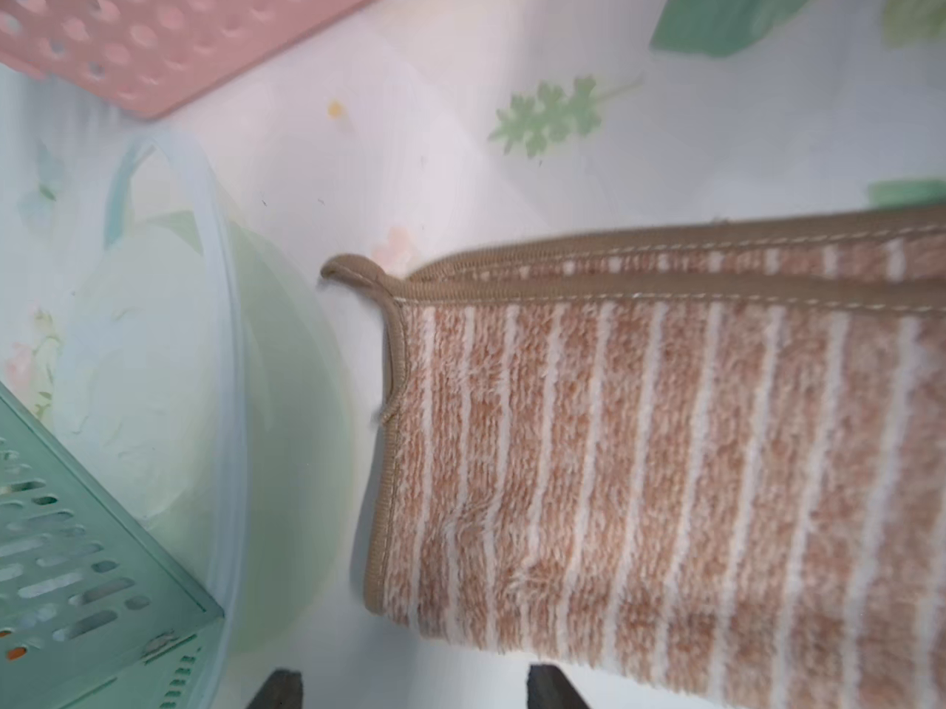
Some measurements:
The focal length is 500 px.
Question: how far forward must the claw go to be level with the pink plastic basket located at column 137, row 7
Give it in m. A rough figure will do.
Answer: That'd be 0.14 m.

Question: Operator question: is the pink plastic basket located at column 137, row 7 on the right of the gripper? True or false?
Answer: false

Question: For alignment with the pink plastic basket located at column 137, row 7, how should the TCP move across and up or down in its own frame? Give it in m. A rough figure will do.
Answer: It's 0.09 m to the left and 0.12 m up.

